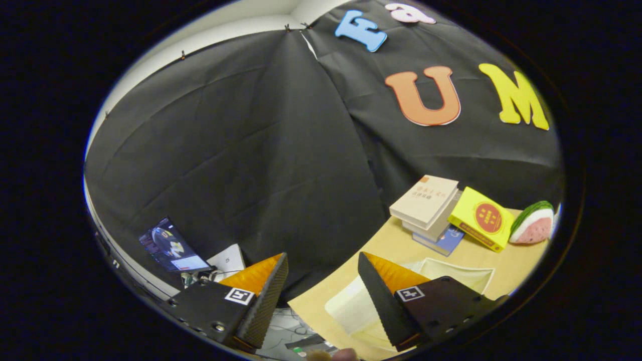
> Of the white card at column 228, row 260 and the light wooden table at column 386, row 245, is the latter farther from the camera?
No
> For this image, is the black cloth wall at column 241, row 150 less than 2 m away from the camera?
Yes
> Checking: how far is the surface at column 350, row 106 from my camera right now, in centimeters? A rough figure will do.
Around 84 cm
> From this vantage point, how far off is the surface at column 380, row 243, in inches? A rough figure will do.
Around 22 in
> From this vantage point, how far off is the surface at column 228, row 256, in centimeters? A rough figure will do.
Around 70 cm
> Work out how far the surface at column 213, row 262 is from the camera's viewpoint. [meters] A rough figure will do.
Around 0.68 m
